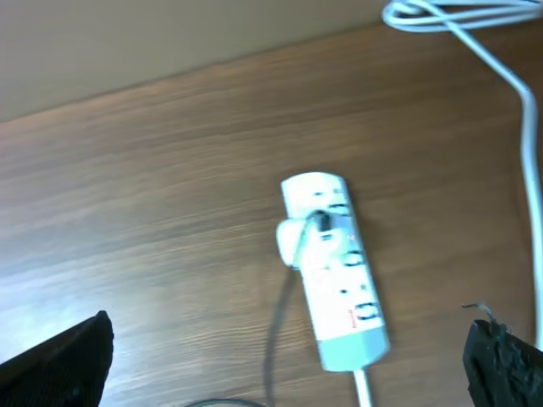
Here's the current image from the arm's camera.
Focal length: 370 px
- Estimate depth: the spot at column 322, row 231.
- 13.9 inches.
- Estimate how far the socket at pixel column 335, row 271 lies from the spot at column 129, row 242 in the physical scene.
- 9.6 inches.
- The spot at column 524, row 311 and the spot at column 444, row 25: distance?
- 14.6 inches.
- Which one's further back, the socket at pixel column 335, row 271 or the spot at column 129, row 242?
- The spot at column 129, row 242.
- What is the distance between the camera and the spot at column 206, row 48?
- 19.3 inches.
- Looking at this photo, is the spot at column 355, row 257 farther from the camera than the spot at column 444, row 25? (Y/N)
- N.
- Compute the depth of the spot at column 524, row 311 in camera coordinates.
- 13.9 inches.
